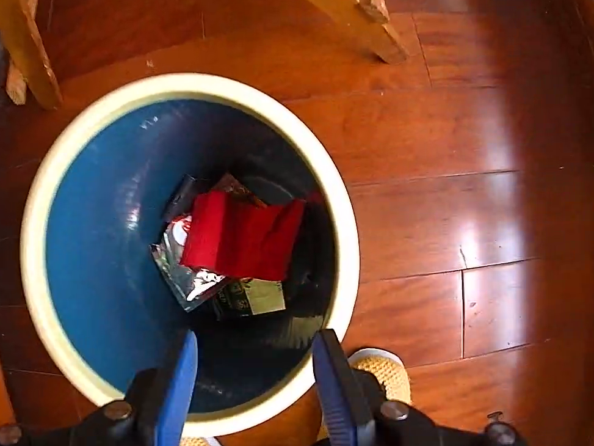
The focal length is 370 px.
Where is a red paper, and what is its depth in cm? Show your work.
Location: (237, 237)
Edges: (192, 222), (293, 244)
Apparent span = √((293 - 192)² + (244 - 222)²) = 103 px
True span ≈ 11.3 cm
Depth = focal length · true span / apparent span = 370 · 11.3 / 103 = 40.6 cm
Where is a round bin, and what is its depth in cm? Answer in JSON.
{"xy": [108, 318], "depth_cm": 31.1}
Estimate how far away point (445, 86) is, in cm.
41.4
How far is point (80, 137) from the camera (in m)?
0.239
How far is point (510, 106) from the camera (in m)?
0.400
